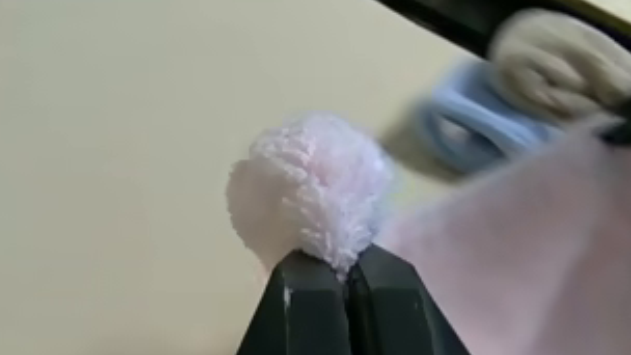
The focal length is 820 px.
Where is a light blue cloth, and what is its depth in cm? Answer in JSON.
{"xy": [470, 127], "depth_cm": 56.6}
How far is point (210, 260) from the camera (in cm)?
43.0
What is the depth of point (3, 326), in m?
0.355
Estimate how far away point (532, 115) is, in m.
0.576
